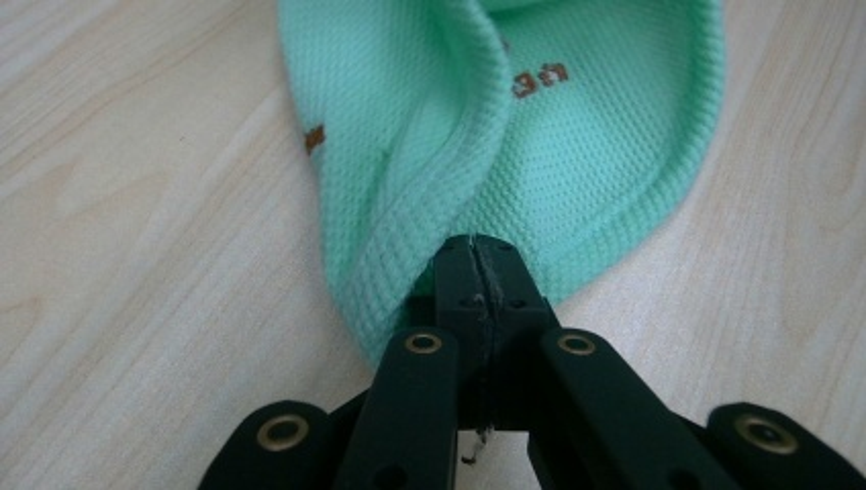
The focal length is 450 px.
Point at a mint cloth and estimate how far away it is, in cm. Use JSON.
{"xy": [507, 117], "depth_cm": 10.1}
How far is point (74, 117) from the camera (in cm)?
12.4
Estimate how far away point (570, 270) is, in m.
0.100
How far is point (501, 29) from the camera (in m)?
0.138
